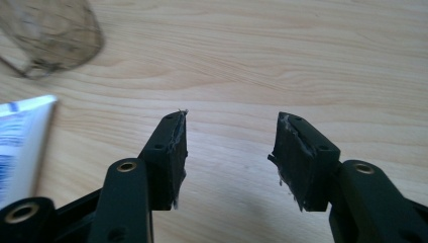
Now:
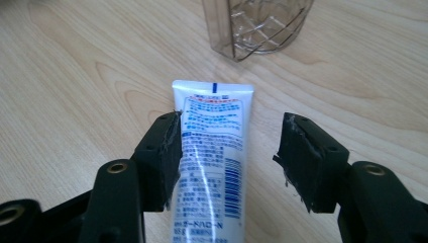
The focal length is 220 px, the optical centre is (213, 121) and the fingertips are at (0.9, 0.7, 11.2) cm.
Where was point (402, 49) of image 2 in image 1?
[185, 34]
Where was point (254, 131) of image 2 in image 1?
[57, 130]
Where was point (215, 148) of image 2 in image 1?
out of view
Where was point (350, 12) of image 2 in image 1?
[146, 21]
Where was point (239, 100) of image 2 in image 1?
[34, 109]
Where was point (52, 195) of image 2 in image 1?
out of view
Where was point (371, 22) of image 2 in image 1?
[163, 23]
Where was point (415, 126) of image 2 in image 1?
[195, 82]
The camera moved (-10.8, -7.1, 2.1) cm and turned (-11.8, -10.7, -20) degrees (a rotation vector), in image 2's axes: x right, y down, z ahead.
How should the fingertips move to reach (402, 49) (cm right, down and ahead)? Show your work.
Same point in image 1: (185, 34)
Lens distortion: small
With the camera's turn undone = (185, 34) rotated by (11.8, 10.7, 20) degrees = (269, -22)
Parallax in x = 269 - 402 = -133 px
Pixels from centre = 269 - 213 = 56 px
Depth = (focal length * move right - pixels from centre * move ahead) / parallax = (220 * (-10.8) - 56 * 2.1) / (-133) = (-2376 - 117.6) / (-133) = -2493.6 / (-133) = 18.7 cm
Right of the camera ≈ 16.2 cm
Down from the camera ≈ -6.2 cm
From the fingertips = (right, down, depth) - fingertips = (16.2, -6.2, 18.7) - (0.9, 0.7, 11.2) = (15.3, -6.9, 7.5) cm
Between the fingers? no
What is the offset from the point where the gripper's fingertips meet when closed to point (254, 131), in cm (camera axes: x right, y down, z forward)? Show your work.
Same point in image 1: (57, 130)
Lens distortion: small
With the camera's turn undone = (57, 130) rotated by (11.8, 10.7, 20) degrees = (121, 43)
Parallax in x = 121 - 254 = -133 px
Pixels from centre = 121 - 213 = -92 px
Depth = (focal length * move right - pixels from centre * move ahead) / parallax = (220 * (-10.8) - (-92) * 2.1) / (-133) = (-2376 - (-193.2)) / (-133) = -2182.8 / (-133) = 16.4 cm
Right of the camera = (x - centre x) * depth / focal length = (254 - 213) * 16.4 / 220 = 3.1 cm
Down from the camera = (y - centre y) * depth / focal length = (131 - 121) * 16.4 / 220 = 0.7 cm
From the fingertips = (right, down, depth) - fingertips = (3.1, 0.7, 16.4) - (0.9, 0.7, 11.2) = (2.2, 0.0, 5.2) cm
Between the fingers? no
